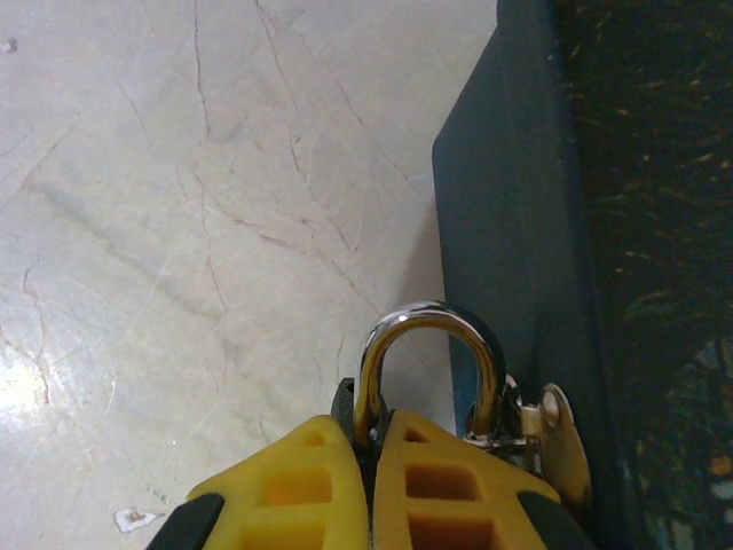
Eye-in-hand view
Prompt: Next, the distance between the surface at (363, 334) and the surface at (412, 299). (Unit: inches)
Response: 0.7in.

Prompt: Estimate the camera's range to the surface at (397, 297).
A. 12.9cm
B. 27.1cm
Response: A.

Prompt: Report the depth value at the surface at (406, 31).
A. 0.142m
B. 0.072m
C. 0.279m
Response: A.

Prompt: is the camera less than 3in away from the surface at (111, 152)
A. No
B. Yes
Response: A.

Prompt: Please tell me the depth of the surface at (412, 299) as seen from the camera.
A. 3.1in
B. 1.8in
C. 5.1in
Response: C.

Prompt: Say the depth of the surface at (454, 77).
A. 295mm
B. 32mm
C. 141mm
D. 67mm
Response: C.

